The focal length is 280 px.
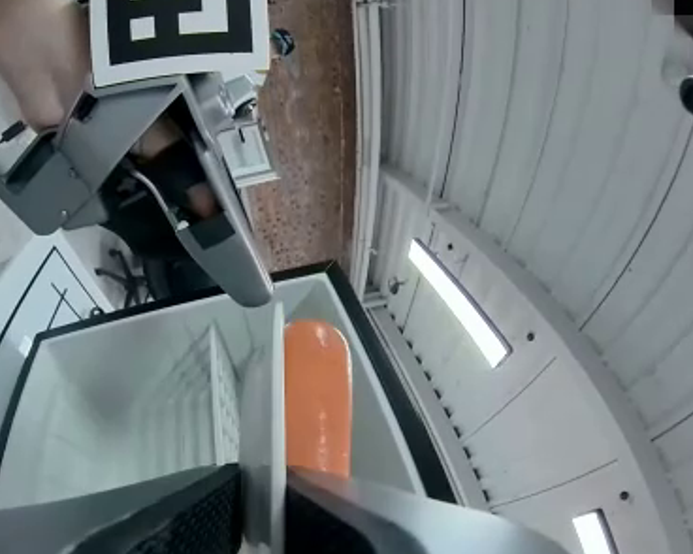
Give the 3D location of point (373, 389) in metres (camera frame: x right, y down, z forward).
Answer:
(0.030, 0.104, 0.264)

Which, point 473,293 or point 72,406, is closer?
point 72,406

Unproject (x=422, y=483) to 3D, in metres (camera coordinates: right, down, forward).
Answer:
(0.072, 0.159, 0.201)

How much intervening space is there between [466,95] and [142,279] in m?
2.893

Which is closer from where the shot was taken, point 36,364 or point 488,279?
point 36,364

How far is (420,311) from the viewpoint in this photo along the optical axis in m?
3.322

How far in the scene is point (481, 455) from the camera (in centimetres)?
247.1

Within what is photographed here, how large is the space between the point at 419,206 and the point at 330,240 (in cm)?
137.8

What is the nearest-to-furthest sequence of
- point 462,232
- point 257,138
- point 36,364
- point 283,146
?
1. point 36,364
2. point 257,138
3. point 462,232
4. point 283,146

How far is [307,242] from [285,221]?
1.401 feet

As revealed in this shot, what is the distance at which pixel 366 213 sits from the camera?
317.5 centimetres

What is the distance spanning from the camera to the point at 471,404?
2.619m

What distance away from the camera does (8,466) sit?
116 millimetres

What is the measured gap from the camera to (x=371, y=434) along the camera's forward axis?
26.1 cm

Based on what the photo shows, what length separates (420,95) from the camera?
2424 mm

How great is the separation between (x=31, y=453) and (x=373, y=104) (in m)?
3.066

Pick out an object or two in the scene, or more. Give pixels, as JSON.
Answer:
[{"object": "carrot", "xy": [321, 396]}, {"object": "plate", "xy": [260, 415]}]

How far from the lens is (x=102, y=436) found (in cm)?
29.0
